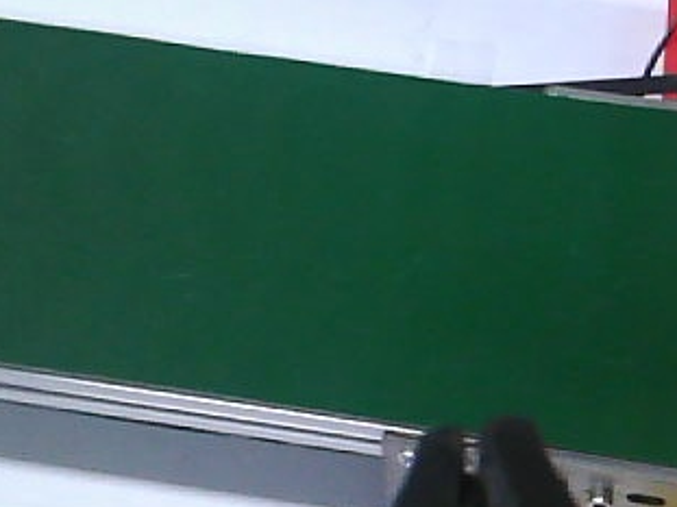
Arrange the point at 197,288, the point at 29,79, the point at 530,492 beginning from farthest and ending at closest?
the point at 29,79 > the point at 197,288 > the point at 530,492

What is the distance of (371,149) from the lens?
1.290 ft

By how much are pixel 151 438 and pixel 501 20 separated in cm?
26.9

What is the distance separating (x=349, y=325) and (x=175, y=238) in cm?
7.1

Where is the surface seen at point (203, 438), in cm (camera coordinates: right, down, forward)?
(-4.9, 6.8, 40.5)

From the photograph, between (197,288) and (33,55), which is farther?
(33,55)

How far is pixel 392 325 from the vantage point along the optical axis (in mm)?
348

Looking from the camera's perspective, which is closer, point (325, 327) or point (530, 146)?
point (325, 327)

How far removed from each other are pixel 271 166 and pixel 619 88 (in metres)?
0.14

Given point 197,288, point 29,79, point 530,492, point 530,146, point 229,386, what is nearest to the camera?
point 530,492

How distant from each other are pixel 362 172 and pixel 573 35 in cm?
19.2

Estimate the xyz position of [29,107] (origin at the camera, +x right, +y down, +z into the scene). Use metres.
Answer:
(-0.114, -0.055, 0.417)

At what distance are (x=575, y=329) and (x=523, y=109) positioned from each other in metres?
0.10

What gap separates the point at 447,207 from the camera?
1.227 feet

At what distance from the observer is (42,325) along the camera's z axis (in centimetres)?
35.9

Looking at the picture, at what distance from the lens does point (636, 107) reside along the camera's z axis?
1.293 ft

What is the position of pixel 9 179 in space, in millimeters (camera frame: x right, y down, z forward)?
(-114, -26, 397)

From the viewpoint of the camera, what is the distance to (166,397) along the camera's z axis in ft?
1.12

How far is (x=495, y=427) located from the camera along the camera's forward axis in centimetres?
11.0

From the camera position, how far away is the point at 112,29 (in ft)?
1.79

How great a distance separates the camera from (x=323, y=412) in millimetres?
332

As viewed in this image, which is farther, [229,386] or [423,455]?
[229,386]

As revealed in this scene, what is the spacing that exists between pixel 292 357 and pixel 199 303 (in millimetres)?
38
